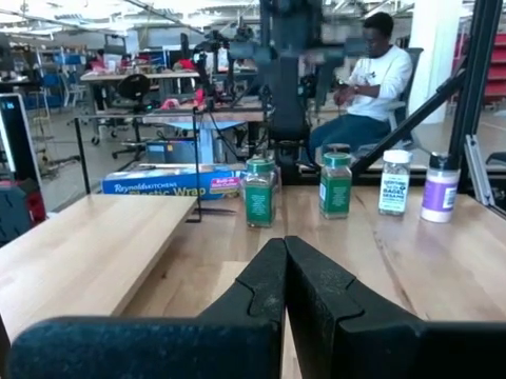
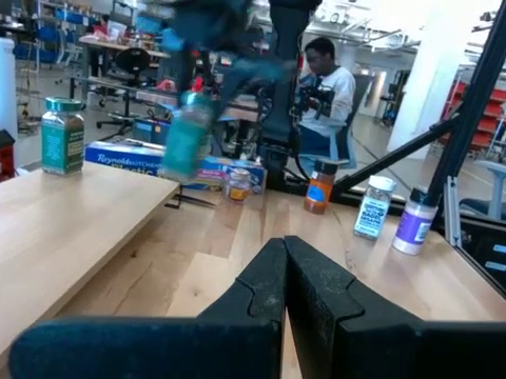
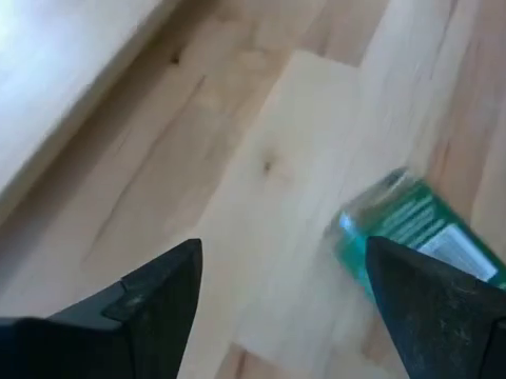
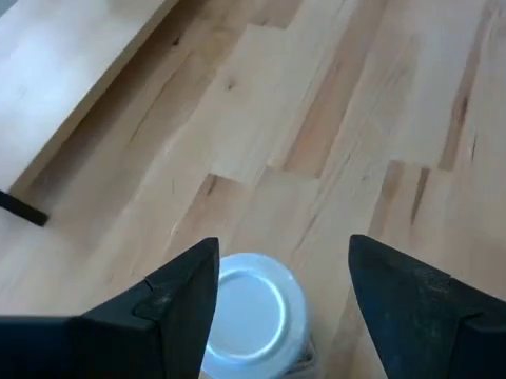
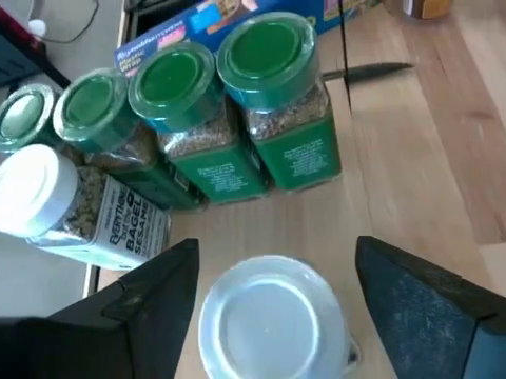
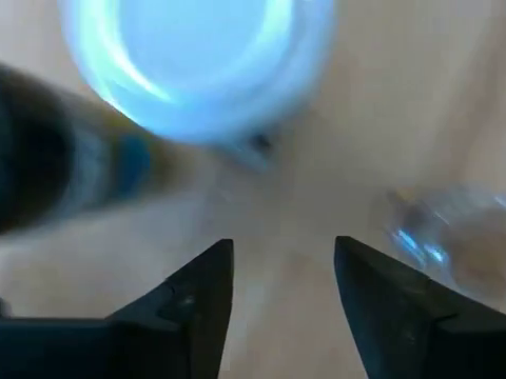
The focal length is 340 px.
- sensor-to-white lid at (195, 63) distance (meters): 0.06
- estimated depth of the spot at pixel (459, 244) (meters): 0.16
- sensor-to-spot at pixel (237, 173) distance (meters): 0.17
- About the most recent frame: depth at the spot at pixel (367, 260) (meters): 0.08
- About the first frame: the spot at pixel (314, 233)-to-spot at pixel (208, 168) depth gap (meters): 0.15
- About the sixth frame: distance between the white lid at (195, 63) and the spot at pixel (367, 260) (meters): 0.06
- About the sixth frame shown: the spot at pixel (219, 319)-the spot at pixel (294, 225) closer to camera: spot at pixel (219, 319)
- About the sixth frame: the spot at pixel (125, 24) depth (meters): 0.06
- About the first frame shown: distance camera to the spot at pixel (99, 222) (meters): 0.48
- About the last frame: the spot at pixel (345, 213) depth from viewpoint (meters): 0.17
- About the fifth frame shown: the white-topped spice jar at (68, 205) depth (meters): 0.15
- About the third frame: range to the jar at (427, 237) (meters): 0.14
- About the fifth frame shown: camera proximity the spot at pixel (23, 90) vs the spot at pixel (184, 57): spot at pixel (184, 57)
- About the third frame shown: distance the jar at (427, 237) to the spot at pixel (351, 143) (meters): 0.08
